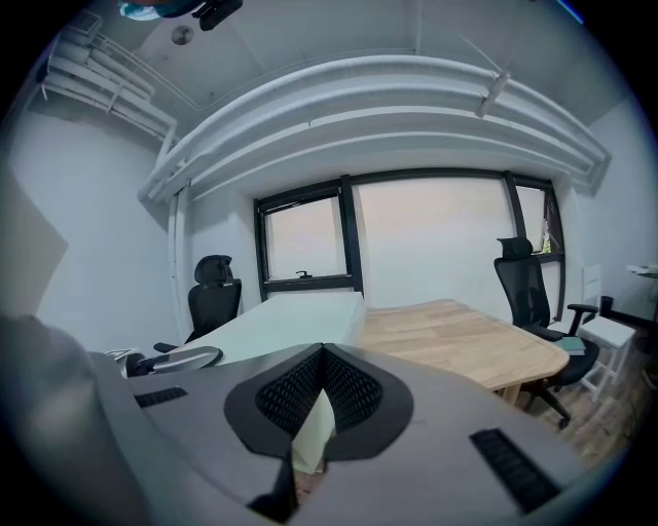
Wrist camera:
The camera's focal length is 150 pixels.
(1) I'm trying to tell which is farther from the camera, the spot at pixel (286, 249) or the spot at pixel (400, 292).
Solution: the spot at pixel (286, 249)
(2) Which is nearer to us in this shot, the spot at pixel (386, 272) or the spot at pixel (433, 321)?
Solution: the spot at pixel (433, 321)
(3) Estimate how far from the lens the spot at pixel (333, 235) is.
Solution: roughly 1250 millimeters
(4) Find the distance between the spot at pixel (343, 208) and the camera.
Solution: roughly 1179 millimeters
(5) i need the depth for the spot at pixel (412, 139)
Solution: roughly 827 millimeters
